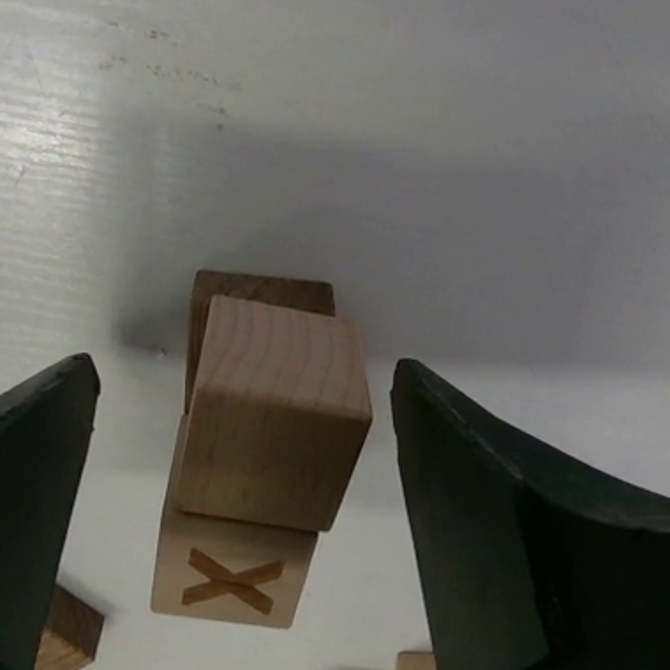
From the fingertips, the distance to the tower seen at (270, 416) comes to 0.035 metres.
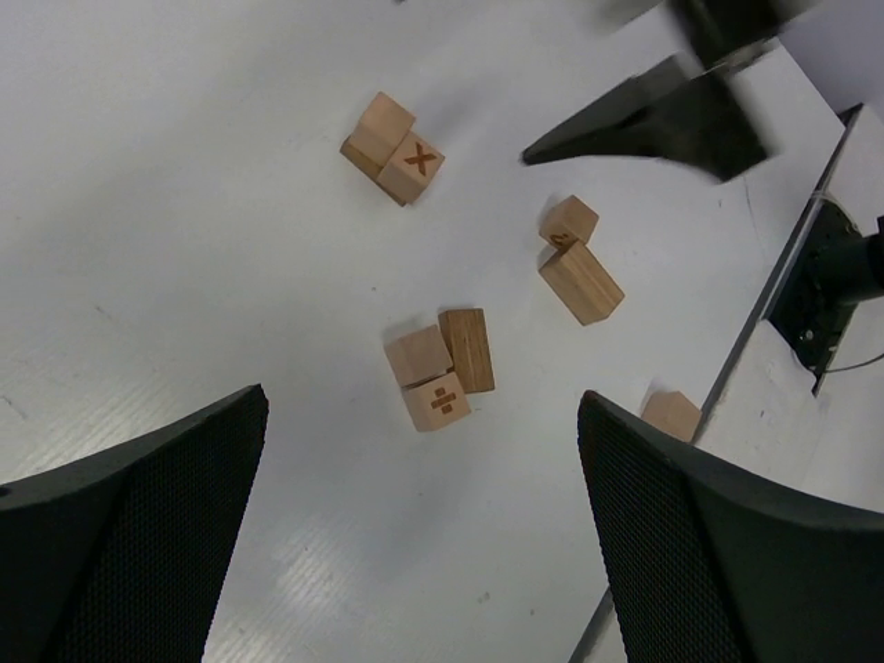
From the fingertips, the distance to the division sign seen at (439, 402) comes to 0.200 metres.
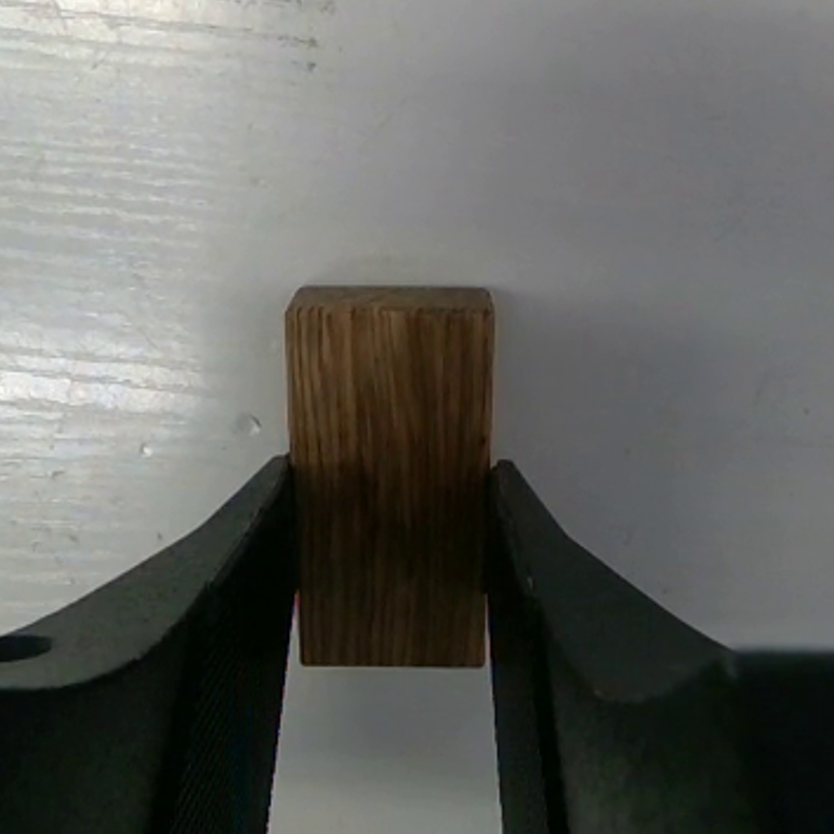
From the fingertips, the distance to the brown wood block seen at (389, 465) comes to 0.014 metres.
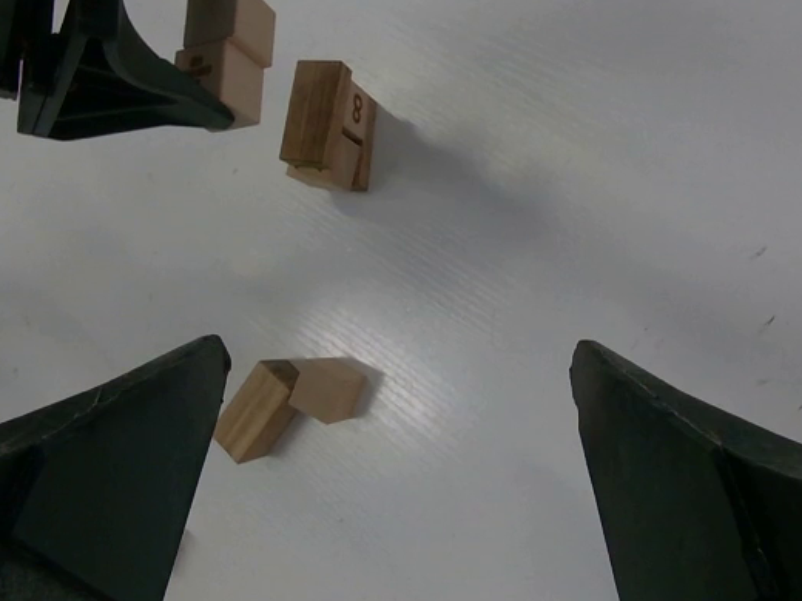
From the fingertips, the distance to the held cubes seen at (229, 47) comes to 0.192 metres.
